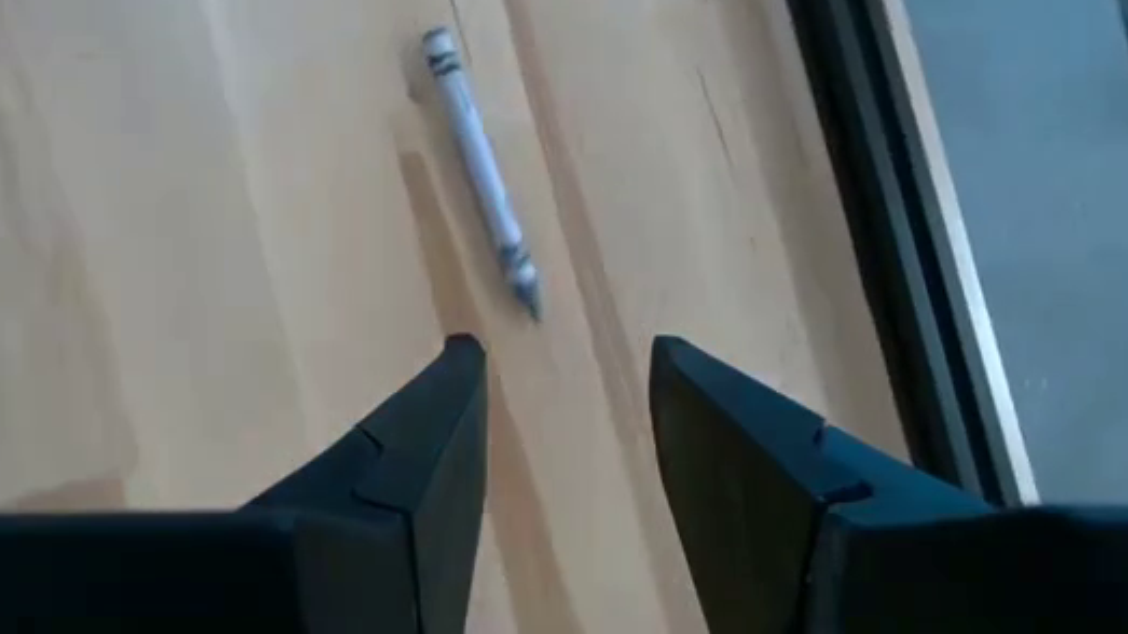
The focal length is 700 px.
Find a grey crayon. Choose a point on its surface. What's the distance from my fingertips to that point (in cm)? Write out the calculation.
Where the fingertips would meet: pixel (580, 366), depth ~ 10.9 cm
Grey crayon: pixel (479, 171), depth ~ 20.9 cm
Forward = object depth - fingertip depth = 20.9 - 10.9 = 10.0 cm
Right of the fingertips ~ -2.0 cm
Down from the fingertips ~ -4.1 cm
Distance = sqrt(forward**2 + right**2 + down**2) = sqrt(10.0**2 + (-2.0)**2 + (-4.1)**2) = 11.0 cm
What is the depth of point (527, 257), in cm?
21.1
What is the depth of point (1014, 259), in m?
1.294
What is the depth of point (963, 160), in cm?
128.6
